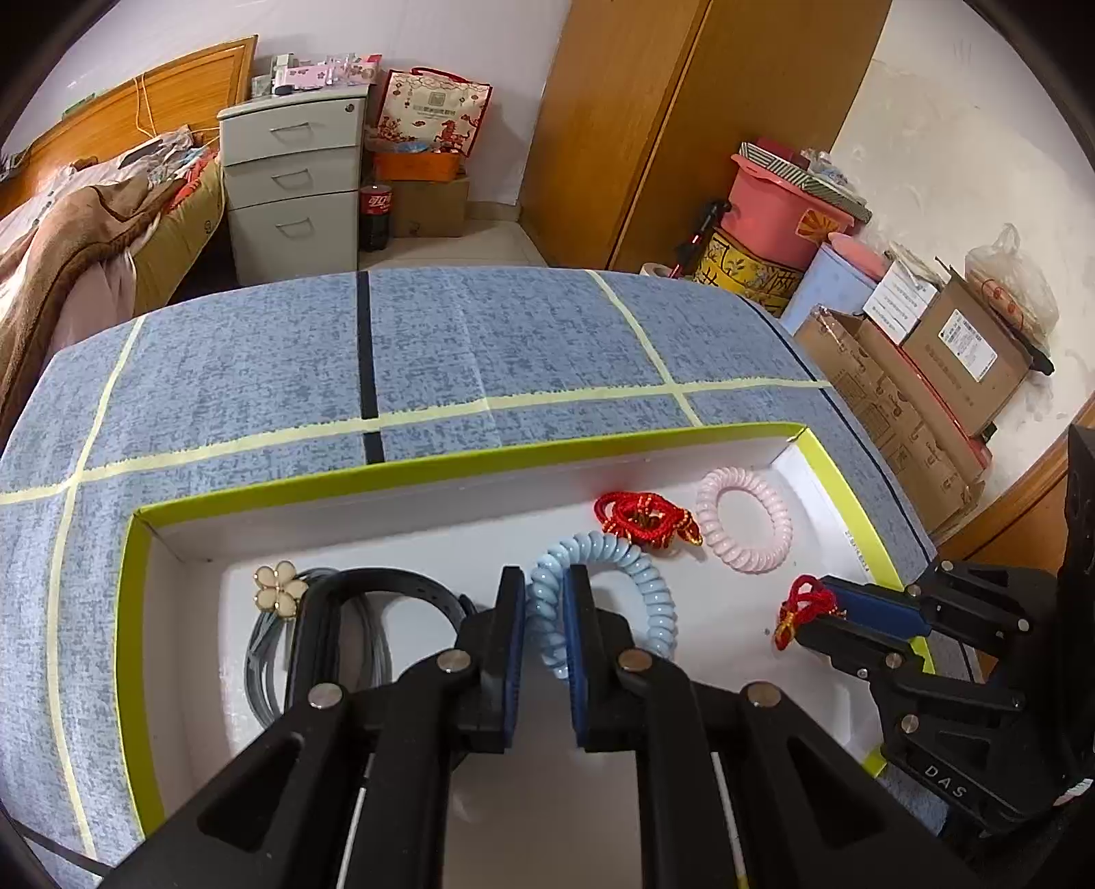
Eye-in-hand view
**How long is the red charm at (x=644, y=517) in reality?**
3.6 cm.

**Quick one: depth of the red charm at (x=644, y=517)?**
14.5 cm.

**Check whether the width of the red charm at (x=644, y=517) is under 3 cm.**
Yep.

